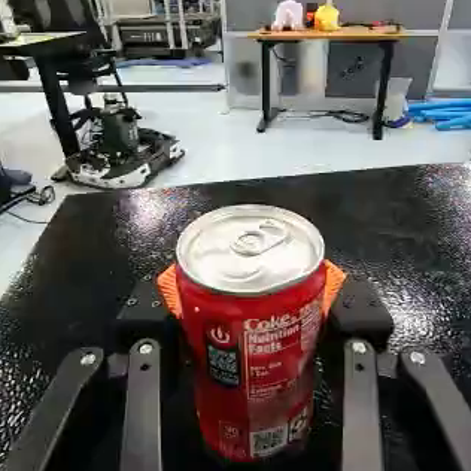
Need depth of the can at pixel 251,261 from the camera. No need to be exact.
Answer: 13cm
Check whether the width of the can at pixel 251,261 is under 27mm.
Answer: No
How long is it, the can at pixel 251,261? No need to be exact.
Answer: 11cm
